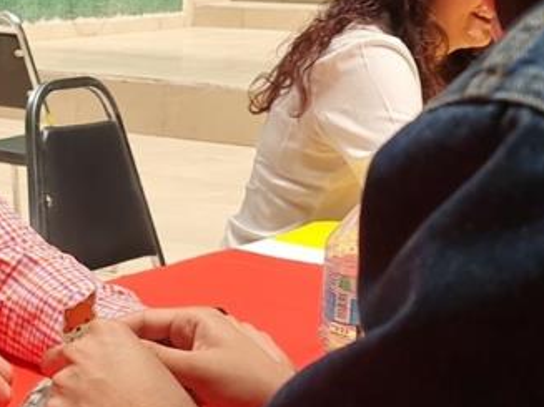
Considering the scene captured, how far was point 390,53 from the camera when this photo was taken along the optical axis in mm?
2562

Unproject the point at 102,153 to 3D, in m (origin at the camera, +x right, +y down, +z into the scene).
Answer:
(-0.33, -0.10, 2.80)

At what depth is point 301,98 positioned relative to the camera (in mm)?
2616

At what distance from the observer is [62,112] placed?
308 inches

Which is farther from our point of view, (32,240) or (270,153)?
(270,153)

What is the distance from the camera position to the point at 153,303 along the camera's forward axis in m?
1.89

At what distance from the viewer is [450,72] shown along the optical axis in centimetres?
271

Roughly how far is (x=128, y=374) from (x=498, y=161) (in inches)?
22.6

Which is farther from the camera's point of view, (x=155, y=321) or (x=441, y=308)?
(x=155, y=321)

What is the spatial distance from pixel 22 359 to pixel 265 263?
603mm

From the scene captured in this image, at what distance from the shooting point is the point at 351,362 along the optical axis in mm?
507

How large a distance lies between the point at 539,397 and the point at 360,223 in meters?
0.11

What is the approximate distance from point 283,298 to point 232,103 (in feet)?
17.7

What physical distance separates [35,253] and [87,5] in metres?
8.77

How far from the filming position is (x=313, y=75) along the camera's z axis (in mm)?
2595

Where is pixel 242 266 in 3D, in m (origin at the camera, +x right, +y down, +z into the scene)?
(-0.05, 0.10, 2.16)

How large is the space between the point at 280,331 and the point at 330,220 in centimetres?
89

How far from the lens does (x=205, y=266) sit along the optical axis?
7.04 feet

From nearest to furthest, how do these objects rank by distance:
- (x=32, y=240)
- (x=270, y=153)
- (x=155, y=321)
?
(x=155, y=321)
(x=32, y=240)
(x=270, y=153)

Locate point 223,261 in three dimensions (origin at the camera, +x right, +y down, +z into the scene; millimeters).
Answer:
(-74, 89, 2185)

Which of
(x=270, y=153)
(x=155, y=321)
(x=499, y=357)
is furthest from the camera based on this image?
(x=270, y=153)

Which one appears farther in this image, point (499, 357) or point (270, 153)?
point (270, 153)

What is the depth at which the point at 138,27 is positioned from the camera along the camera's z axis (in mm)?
10802
